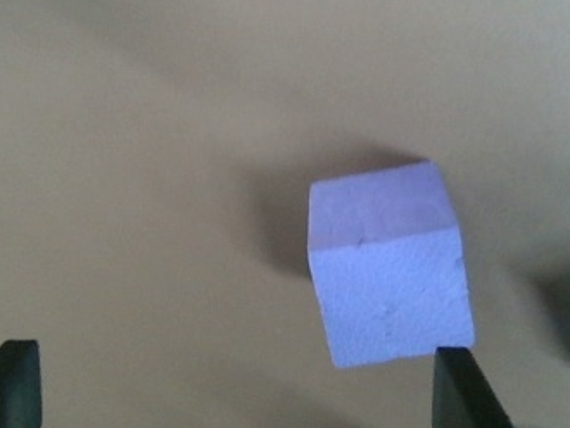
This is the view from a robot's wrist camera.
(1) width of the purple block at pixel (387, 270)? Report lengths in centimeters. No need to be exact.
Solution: 6 cm
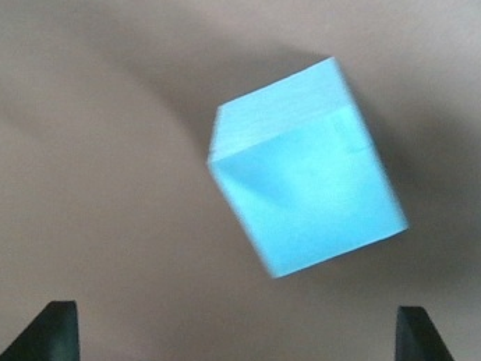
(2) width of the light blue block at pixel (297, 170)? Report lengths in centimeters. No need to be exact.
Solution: 6 cm
